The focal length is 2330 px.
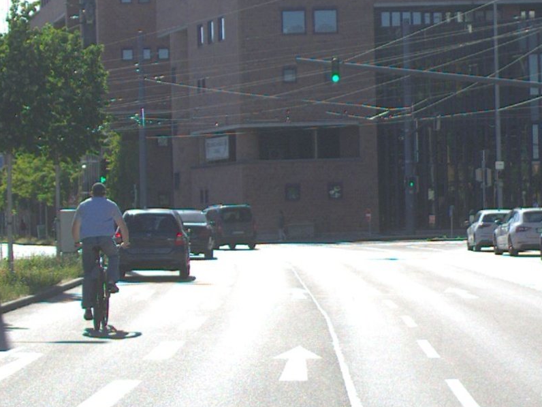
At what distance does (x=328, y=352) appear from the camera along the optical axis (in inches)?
937

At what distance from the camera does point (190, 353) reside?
2382 centimetres

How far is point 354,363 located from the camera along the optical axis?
2243 centimetres

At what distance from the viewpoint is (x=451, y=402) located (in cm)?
1810

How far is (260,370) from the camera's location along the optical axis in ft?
70.9

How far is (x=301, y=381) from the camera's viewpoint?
20.0 meters

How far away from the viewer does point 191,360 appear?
22664 mm

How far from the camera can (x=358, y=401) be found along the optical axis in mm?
18291

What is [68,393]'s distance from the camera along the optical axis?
19.0 meters
